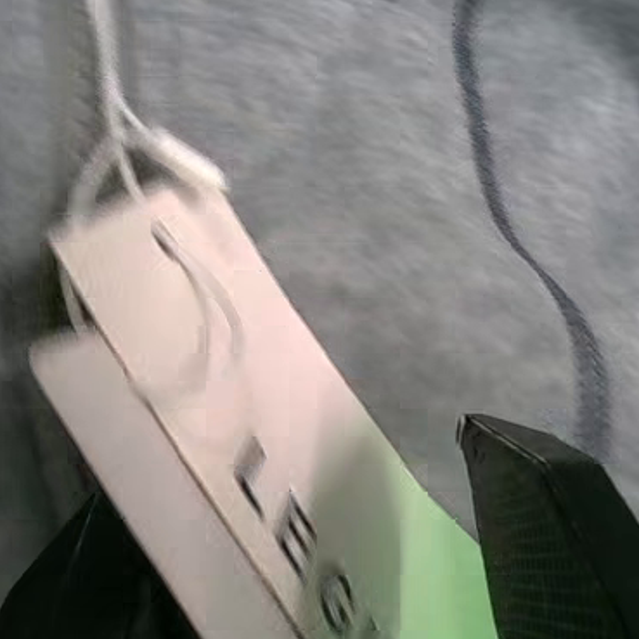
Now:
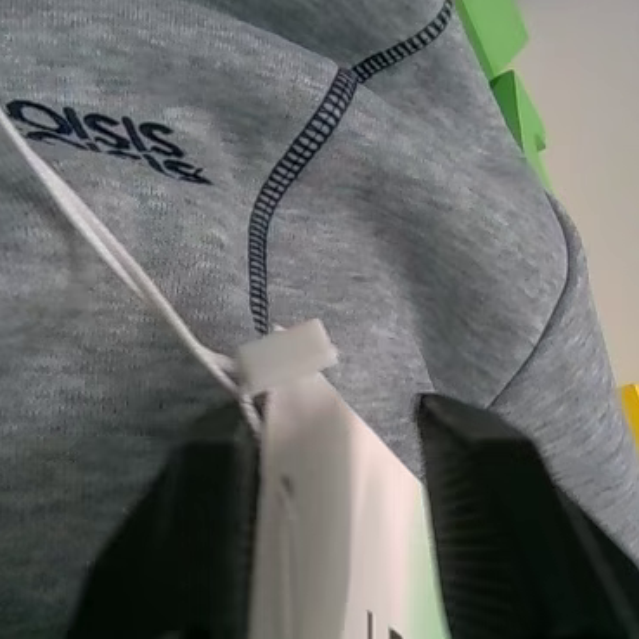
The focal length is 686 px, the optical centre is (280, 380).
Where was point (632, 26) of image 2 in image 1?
out of view
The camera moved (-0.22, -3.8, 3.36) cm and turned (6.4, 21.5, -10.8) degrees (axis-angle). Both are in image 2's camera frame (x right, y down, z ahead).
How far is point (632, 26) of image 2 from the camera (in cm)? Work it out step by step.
Same point in image 1: out of view, so can't triangulate
Depth ≈ 61.8 cm
